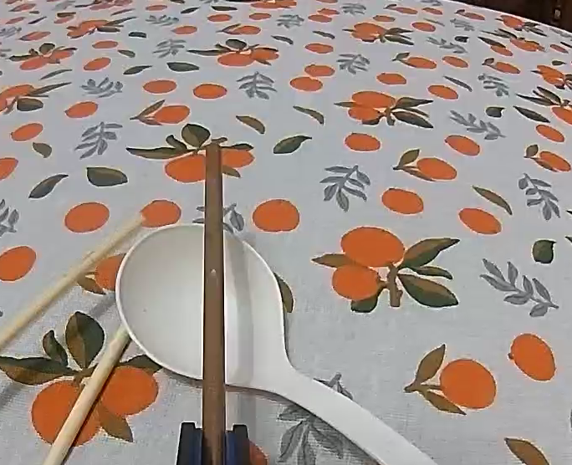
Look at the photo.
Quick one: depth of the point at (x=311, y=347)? 18.1 centimeters.
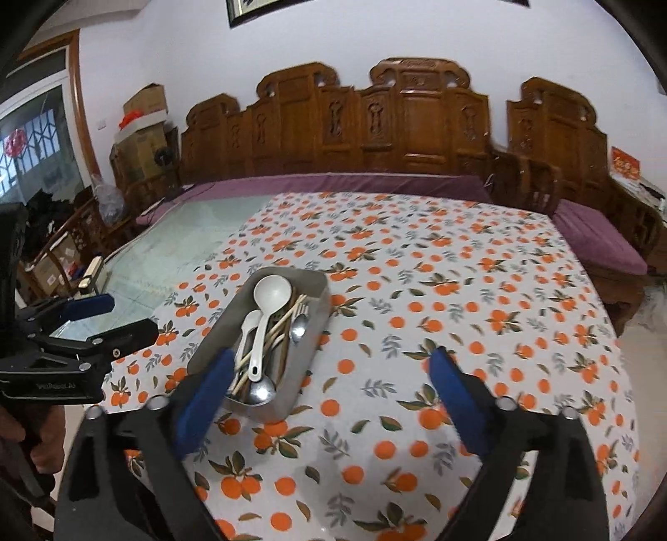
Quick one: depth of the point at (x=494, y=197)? 89.0 centimeters.
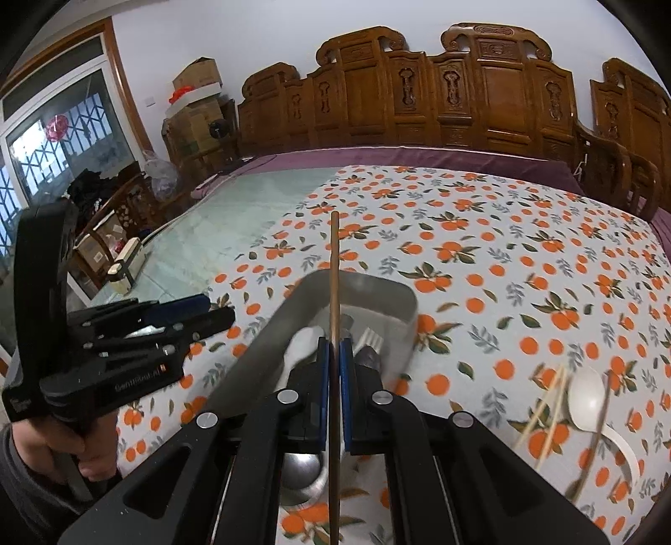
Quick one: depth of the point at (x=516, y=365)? 19.0 centimeters.
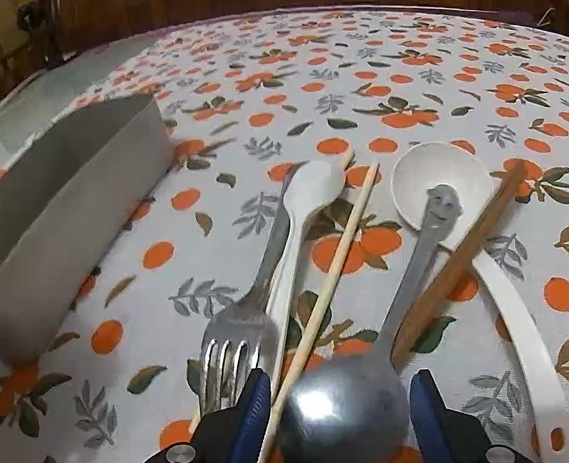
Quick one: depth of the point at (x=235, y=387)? 14.1 centimeters.
